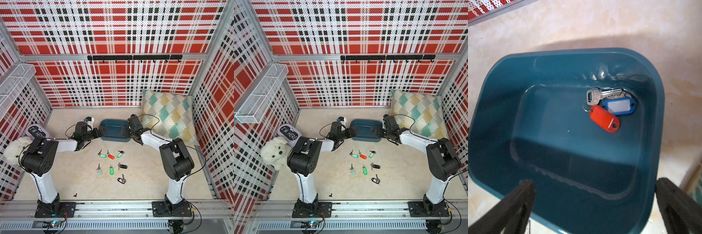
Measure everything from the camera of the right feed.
The red tag @ [604, 118] has a width of 2.1 cm.
Lengthwise, the red tag @ [604, 118] comes in at around 4.6 cm.
Along the camera's viewing axis, the red tag @ [604, 118] is 17.3 cm out.
